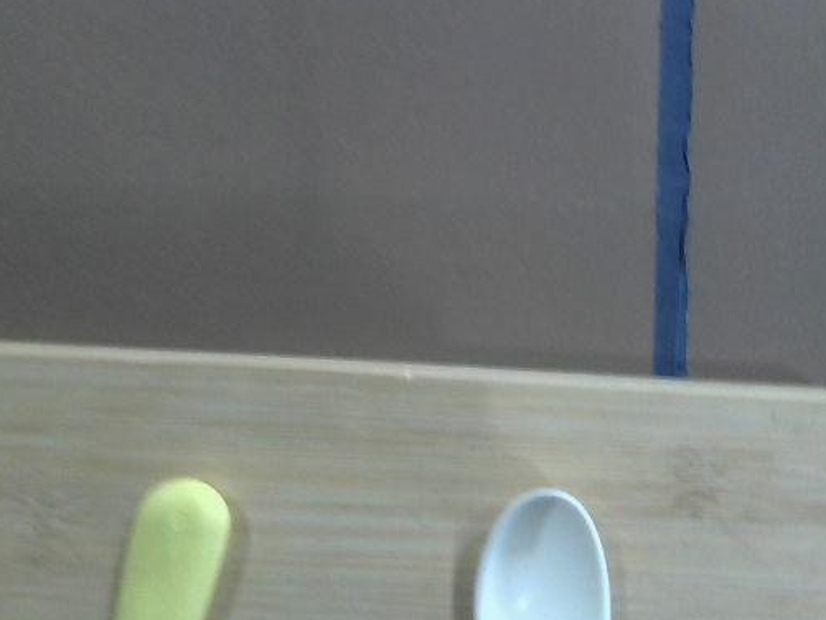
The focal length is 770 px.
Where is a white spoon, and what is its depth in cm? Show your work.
Pixel: (543, 584)
Opposite edges: (477, 577), (607, 577)
Span in the image = 607 − 477 = 130 px
Actual span ≈ 3.4 cm
Distance from the camera = focal length × actual span / span in the image = 770 × 3.4 / 130 = 20.1 cm
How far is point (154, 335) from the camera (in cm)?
20.9
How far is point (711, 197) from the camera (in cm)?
22.0
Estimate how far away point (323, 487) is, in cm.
19.4
